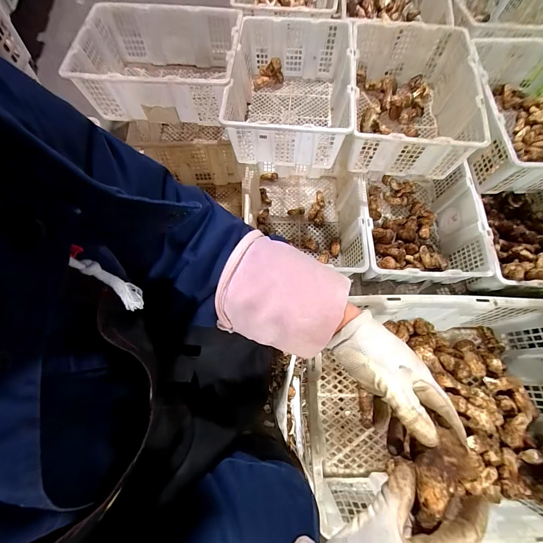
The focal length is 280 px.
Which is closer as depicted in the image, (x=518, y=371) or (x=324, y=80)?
(x=518, y=371)

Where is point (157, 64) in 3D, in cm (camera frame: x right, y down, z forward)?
(-42.9, -77.9, 104.5)

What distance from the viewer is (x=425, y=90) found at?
0.941m

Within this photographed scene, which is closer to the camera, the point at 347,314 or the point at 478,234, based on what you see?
the point at 347,314

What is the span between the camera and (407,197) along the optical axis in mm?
1012

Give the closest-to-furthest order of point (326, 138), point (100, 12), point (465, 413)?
1. point (465, 413)
2. point (326, 138)
3. point (100, 12)

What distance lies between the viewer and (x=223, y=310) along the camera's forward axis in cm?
30.4

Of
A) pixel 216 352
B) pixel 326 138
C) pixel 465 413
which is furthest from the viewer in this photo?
pixel 326 138

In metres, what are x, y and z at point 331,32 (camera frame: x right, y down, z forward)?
(0.192, -0.759, 0.882)

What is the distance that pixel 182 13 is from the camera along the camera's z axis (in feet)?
2.845

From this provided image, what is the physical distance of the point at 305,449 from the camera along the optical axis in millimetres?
739

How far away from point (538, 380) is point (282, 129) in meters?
0.788

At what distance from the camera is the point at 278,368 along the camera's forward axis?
2.724 ft

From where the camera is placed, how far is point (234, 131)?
0.752 metres

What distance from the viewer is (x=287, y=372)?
82.3 centimetres

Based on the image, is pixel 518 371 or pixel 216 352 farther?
pixel 518 371

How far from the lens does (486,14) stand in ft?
3.769

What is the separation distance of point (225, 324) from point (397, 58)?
3.667 feet

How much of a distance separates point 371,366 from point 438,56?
1.137 meters

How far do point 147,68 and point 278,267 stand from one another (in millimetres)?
1173

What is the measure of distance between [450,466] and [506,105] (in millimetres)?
1203

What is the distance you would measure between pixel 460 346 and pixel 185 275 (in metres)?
0.617

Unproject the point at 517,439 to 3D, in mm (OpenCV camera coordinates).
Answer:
(463, 316, 521)
